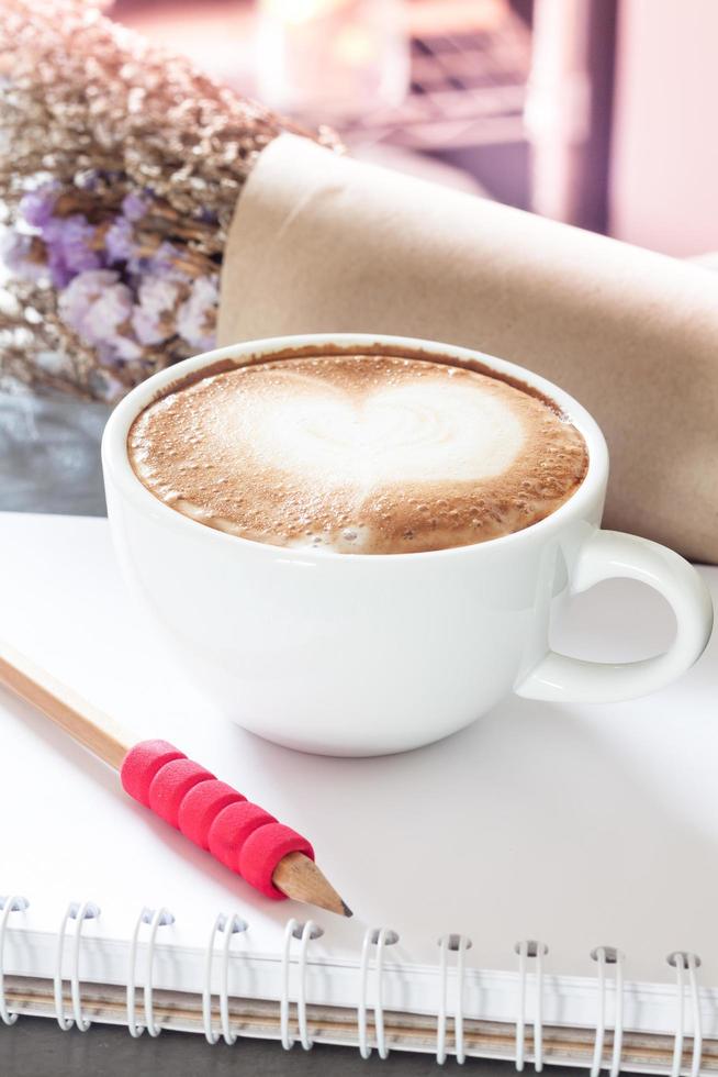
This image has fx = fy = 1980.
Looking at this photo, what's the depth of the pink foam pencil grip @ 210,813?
Estimated at 35.8cm.
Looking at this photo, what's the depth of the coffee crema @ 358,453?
Estimated at 38.1cm.
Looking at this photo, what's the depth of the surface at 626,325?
Estimated at 45.7cm.
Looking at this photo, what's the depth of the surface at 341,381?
Estimated at 40.9cm.
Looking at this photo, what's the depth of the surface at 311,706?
Estimated at 36.7cm.
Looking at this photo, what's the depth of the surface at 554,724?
Estimated at 40.3cm.
